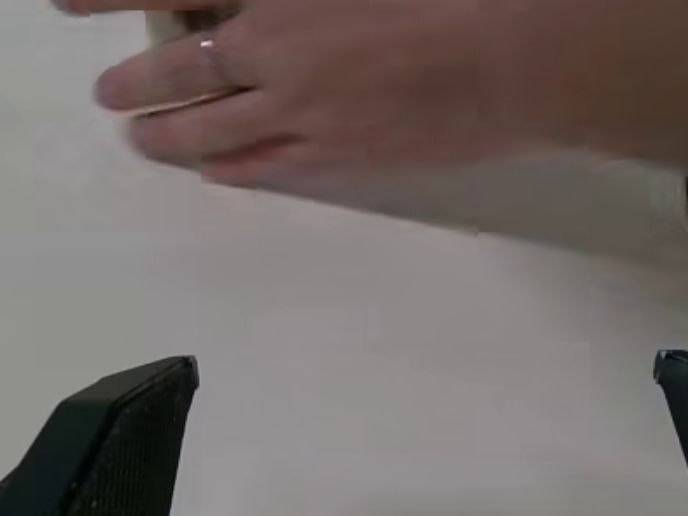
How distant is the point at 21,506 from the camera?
0.204 ft

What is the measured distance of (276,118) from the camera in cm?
22.4

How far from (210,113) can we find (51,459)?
18.9 centimetres

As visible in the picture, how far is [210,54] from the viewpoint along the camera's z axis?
8.93 inches

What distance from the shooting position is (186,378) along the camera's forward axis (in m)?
0.100

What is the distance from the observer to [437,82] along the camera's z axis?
17.8 centimetres

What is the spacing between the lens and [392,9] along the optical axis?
0.578 feet

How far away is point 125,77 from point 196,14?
38 mm

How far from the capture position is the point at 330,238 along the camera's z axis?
0.249 metres

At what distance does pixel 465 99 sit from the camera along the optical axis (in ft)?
0.580

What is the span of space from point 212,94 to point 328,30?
0.212 ft

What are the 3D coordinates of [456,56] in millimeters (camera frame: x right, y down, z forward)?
(27, -49, 170)

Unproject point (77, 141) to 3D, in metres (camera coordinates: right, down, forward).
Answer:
(-0.108, -0.047, 0.284)

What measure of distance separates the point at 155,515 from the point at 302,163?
16.8 cm

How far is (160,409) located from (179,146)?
0.602 ft

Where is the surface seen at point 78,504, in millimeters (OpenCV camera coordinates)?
(-25, 23, 63)

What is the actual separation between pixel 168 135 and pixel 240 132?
35mm

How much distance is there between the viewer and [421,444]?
181 millimetres
